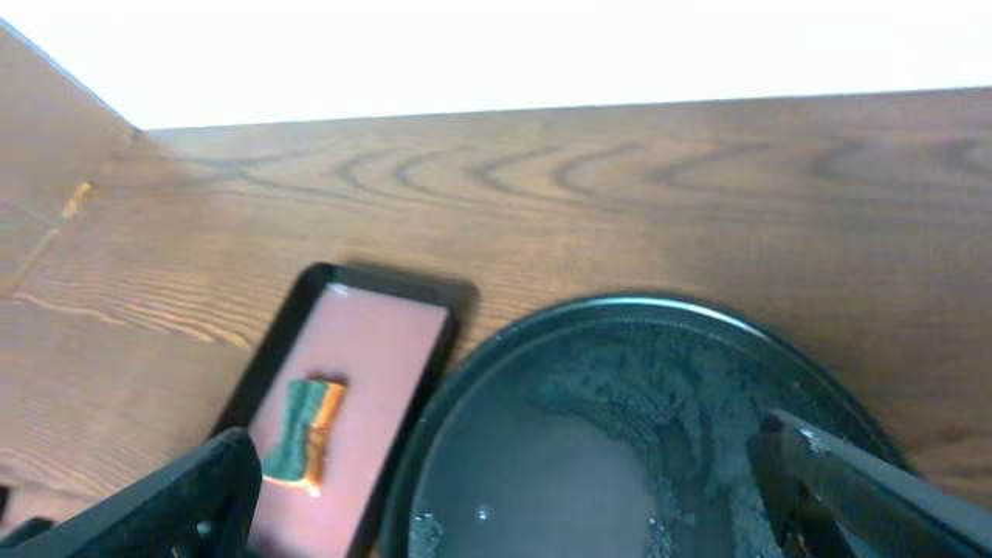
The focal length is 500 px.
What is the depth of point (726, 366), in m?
0.379
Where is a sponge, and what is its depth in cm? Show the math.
Location: (295, 459)
Endpoints: (288, 486), (315, 380)
Span in pixels = √((315 - 288)² + (486 - 380)²) = 109 px
Actual span ≈ 9.1 cm
Distance from the camera = focal length × actual span / span in pixels = 500 × 9.1 / 109 = 41.7 cm
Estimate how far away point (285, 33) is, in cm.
60.0
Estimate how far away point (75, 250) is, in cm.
75.6
